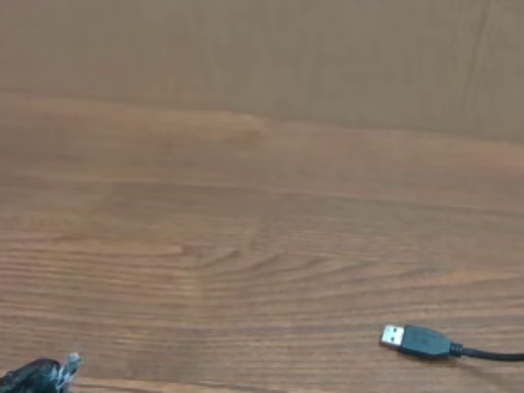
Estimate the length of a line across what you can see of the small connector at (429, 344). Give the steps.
True span ≈ 4.8 cm
Opposite edges: (383, 332), (461, 353)
Apparent span = √((461 - 383)² + (353 - 332)²) = 81 px
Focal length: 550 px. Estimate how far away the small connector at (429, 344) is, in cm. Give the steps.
Distance from the camera = focal length × true span / apparent span = 550 × 4.8 / 81 = 32.6 cm
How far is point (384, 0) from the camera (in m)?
0.558
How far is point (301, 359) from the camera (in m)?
0.318
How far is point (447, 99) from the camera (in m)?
0.612
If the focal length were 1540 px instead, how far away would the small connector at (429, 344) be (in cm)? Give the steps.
Distance from the camera = focal length × true span / apparent span = 1540 × 4.8 / 81 = 91.3 cm
